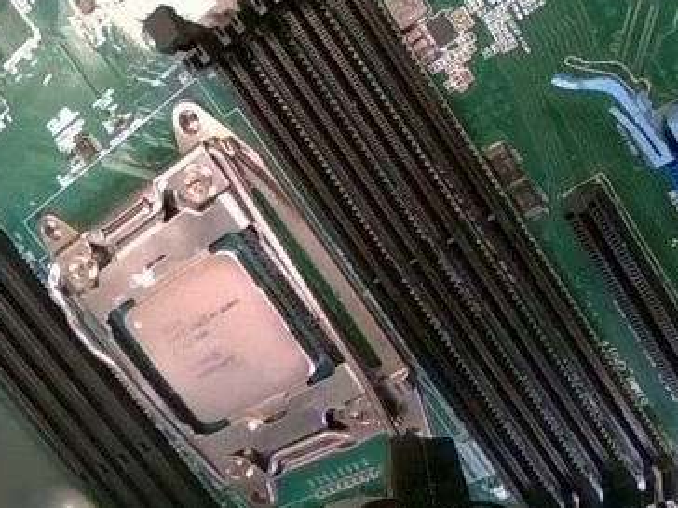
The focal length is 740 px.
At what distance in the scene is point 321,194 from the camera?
0.164 metres

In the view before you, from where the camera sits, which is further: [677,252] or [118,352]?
[118,352]

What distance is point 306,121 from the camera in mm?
159

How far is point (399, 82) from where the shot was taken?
0.485 feet

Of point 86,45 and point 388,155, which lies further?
point 86,45

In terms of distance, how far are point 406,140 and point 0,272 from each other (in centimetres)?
12.5

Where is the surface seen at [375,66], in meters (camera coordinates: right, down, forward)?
(0.007, -0.038, 0.148)

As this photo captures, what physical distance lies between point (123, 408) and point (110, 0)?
11.3 centimetres

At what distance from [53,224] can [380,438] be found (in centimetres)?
10.6

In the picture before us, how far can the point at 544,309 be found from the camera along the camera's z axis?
0.158 m

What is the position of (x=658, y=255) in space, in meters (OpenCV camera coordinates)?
(0.066, 0.000, 0.149)

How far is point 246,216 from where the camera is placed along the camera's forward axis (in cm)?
17.0

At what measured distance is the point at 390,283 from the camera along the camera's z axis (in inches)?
6.54

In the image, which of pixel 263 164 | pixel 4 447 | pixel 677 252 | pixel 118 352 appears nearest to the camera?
pixel 677 252

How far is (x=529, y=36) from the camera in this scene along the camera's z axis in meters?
0.141

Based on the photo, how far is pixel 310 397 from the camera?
18.4 centimetres
